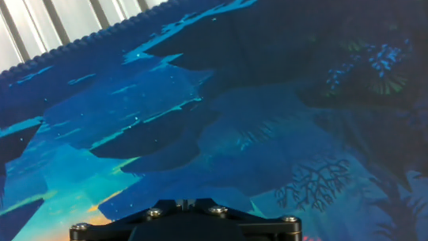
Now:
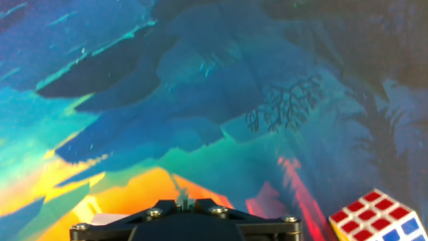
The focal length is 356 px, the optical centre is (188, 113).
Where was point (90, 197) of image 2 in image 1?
out of view
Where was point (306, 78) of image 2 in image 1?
[334, 162]
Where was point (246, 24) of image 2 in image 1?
[282, 108]
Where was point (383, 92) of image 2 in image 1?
[406, 182]
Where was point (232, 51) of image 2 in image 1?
[268, 130]
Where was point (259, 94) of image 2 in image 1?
[289, 172]
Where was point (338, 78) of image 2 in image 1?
[364, 164]
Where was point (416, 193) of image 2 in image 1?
out of view
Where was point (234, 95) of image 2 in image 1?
[266, 170]
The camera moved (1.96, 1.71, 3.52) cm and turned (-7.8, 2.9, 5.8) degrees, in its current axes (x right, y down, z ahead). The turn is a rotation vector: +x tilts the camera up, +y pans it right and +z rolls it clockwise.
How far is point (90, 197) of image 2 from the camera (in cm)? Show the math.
Same point in image 1: out of view, so can't triangulate
Estimated depth ~ 31.9 cm
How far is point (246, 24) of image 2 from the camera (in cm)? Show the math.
Same point in image 1: (282, 108)
Lens distortion: small
Corrected for the turn = (282, 108) rotated by (7.8, -2.9, -5.8) degrees = (261, 51)
Parallax in y = 51 - 24 = 27 px
Pixels from centre = 51 - 113 = -62 px
Depth = (focal length * move down - pixels from centre * move ahead) / parallax = (356 * 1.71 - (-62) * 3.52) / 27 = (608.76 - (-218.24)) / 27 = 827 / 27 = 30.6 cm
